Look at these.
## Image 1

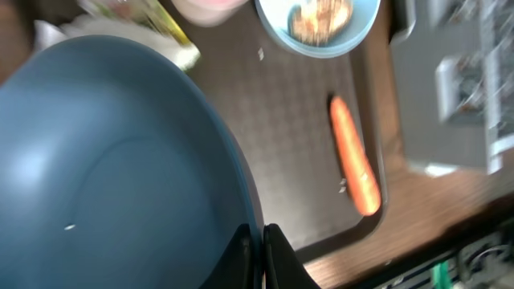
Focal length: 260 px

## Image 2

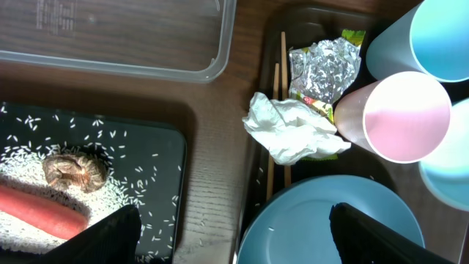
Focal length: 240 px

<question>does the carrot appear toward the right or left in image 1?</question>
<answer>right</answer>
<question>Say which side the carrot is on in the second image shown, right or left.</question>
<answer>left</answer>
